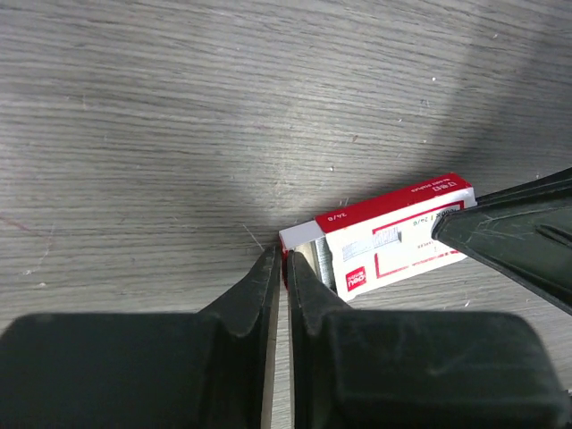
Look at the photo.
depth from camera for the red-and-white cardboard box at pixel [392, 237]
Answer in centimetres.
14.8 cm
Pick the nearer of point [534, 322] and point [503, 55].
point [503, 55]
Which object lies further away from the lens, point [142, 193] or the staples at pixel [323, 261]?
the staples at pixel [323, 261]
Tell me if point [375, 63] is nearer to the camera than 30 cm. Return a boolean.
true
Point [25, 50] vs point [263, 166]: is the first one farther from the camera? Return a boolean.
false
